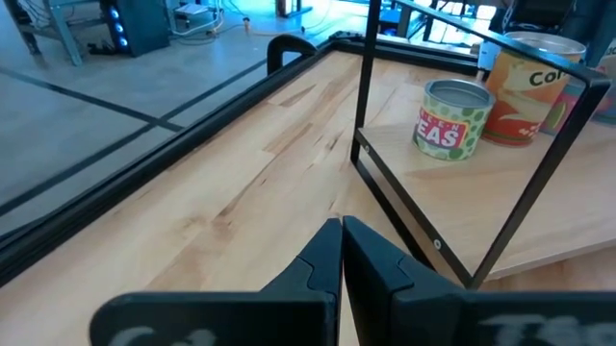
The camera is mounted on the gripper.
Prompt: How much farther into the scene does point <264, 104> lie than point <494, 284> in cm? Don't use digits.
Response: Twenty-three centimetres

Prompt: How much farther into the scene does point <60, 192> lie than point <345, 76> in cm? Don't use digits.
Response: Eighty-eight centimetres

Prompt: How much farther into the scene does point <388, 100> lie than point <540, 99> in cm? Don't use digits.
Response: Twenty-one centimetres

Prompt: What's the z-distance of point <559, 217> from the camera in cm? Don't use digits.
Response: Twenty-five centimetres

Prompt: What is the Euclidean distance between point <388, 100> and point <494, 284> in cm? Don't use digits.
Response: Thirty-three centimetres

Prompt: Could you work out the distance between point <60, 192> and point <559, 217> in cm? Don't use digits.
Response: One hundred eighty-five centimetres

